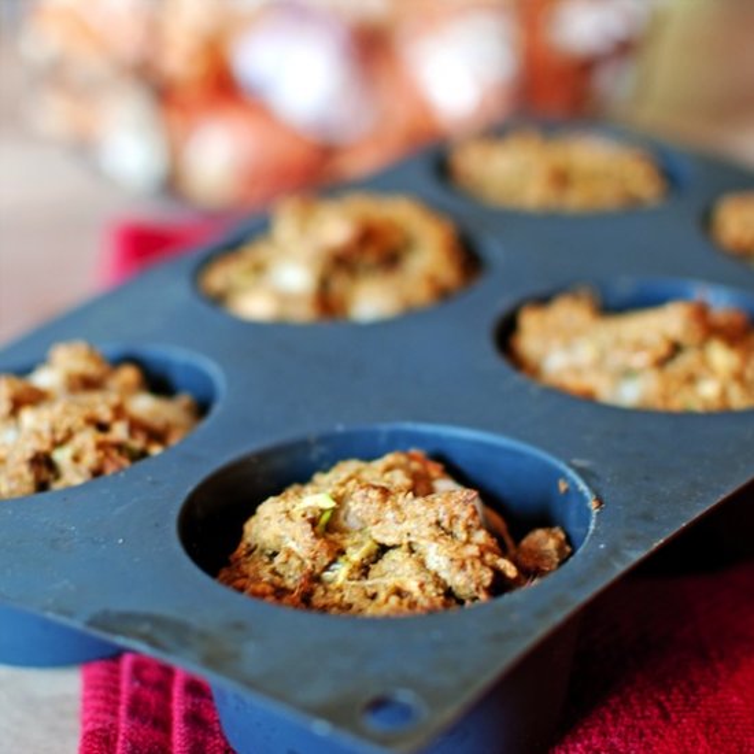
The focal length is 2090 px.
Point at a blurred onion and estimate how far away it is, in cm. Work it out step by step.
Position in the image: (237, 154)
Edge pixels: (172, 139), (320, 172)
Apparent span = √((320 - 172)² + (172 - 139)²) = 152 px
Real span ≈ 4.3 cm
Depth = focal length · real span / apparent span = 2090 · 4.3 / 152 = 59.1 cm
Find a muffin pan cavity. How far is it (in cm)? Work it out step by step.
Position in the image: (454, 448)
Edge pixels: (191, 494), (573, 473)
Apparent span = √((573 - 191)² + (494 - 473)²) = 383 px
Real span ≈ 7.2 cm
Depth = focal length · real span / apparent span = 2090 · 7.2 / 383 = 39.3 cm
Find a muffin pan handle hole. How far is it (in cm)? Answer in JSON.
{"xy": [392, 712], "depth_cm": 31.3}
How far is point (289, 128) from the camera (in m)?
0.601
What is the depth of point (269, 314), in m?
0.456
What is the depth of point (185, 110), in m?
0.596
